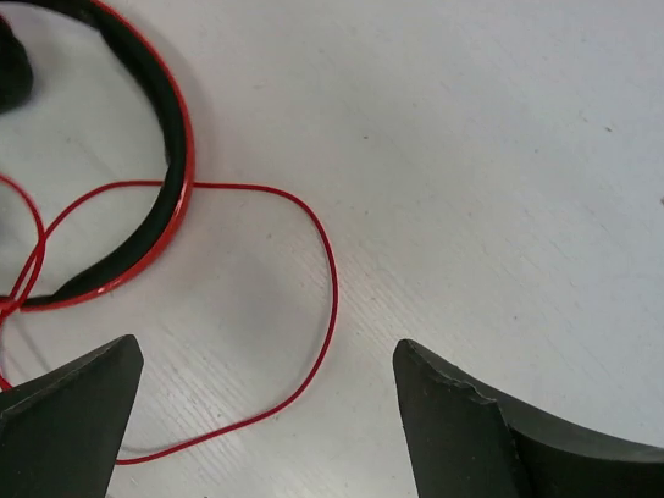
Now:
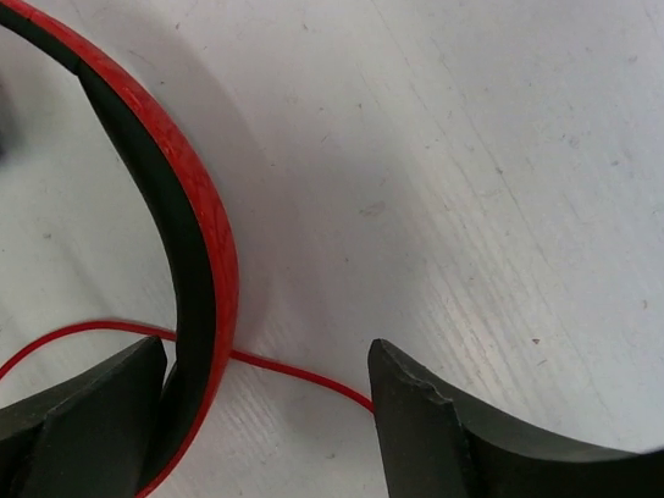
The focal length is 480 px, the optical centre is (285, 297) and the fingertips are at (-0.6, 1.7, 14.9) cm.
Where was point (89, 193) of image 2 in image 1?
[94, 109]
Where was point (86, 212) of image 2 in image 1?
[93, 121]
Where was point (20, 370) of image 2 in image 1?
[59, 230]
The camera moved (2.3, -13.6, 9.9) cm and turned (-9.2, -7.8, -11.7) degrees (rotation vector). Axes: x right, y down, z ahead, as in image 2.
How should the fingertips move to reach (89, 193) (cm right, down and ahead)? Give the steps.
Match in image 1: (94, 109)
Lens distortion: small
With the camera's turn undone = (94, 109) rotated by (9.2, 7.8, 11.7) degrees = (204, -8)
Shift in y = -8 - 193 = -201 px
Pixels from centre = -8 - 297 = -305 px
Depth = (focal length * move down - pixels from centre * move ahead) / shift = (480 * (-13.6) - (-305) * 9.9) / (-201) = (-6528 - (-3019.5)) / (-201) = -3508.5 / (-201) = 17.5 cm
Right of the camera = (x - centre x) * depth / focal length = (89 - 285) * 17.5 / 480 = -7.1 cm
Down from the camera = (y - centre y) * depth / focal length = (193 - 297) * 17.5 / 480 = -3.8 cm
From the fingertips = (right, down, depth) - fingertips = (-7.1, -3.8, 17.5) - (-0.6, 1.7, 14.9) = (-6.5, -5.5, 2.6) cm
Would closing now pinch that exact spot? no
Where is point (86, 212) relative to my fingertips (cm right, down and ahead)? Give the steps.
Match in image 1: (93, 121)
Lens distortion: small
With the camera's turn undone = (93, 121) rotated by (9.2, 7.8, 11.7) degrees = (201, 6)
Shift in y = 6 - 212 = -206 px
Pixels from centre = 6 - 297 = -291 px
Depth = (focal length * move down - pixels from centre * move ahead) / shift = (480 * (-13.6) - (-291) * 9.9) / (-206) = (-6528 - (-2880.9)) / (-206) = -3647.1 / (-206) = 17.7 cm
Right of the camera = (x - centre x) * depth / focal length = (86 - 285) * 17.7 / 480 = -7.3 cm
Down from the camera = (y - centre y) * depth / focal length = (212 - 297) * 17.7 / 480 = -3.1 cm
From the fingertips = (right, down, depth) - fingertips = (-7.3, -3.1, 17.7) - (-0.6, 1.7, 14.9) = (-6.7, -4.8, 2.8) cm
Would closing now pinch that exact spot? no
